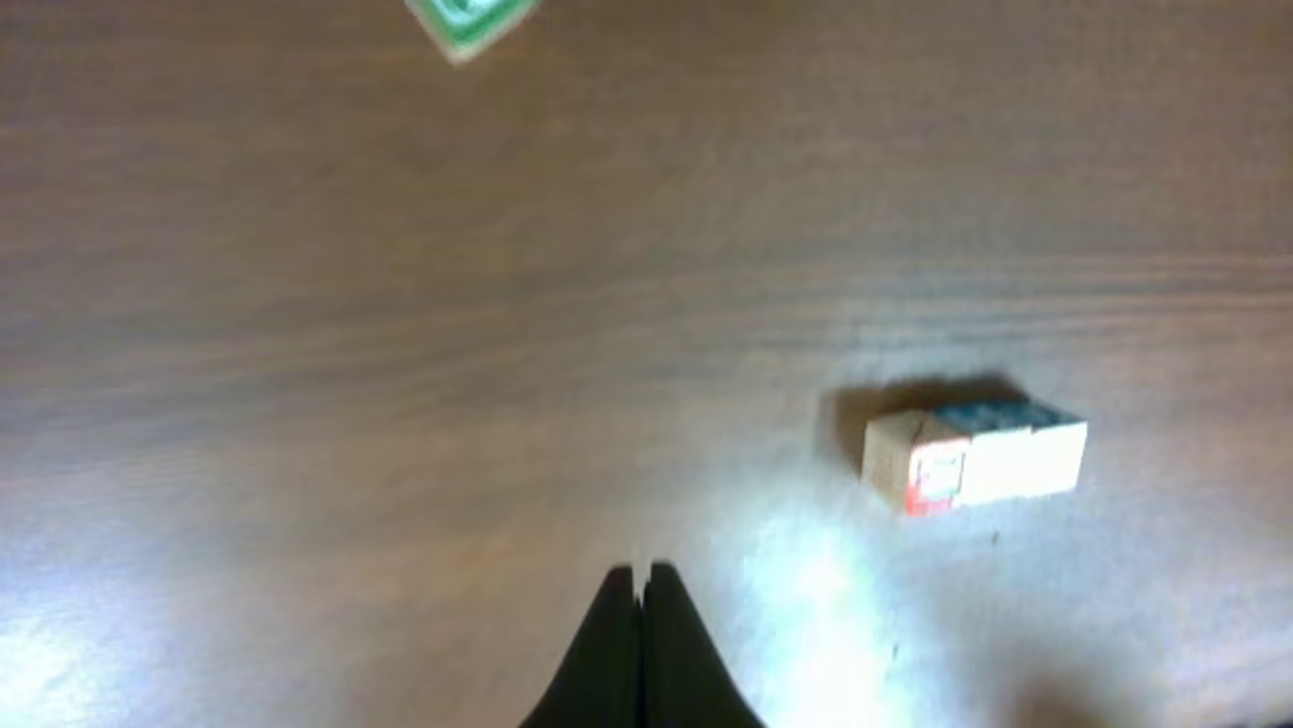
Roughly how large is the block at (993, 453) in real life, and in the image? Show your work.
Actual span ~ 9.7 cm
Endpoints: (864, 469), (1083, 442)
Span in pixels = sqrt((1083 - 864)**2 + (469 - 442)**2) = 221 px
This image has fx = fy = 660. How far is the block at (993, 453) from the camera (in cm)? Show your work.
Distance = focal length * actual span / span in pixels = 660 * 9.7 / 221 = 29.0 cm
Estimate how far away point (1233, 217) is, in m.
0.310
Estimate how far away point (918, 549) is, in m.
0.320
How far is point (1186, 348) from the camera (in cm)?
32.8
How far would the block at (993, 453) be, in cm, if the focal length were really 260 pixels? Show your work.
Distance = focal length * actual span / span in pixels = 260 * 9.7 / 221 = 11.4 cm
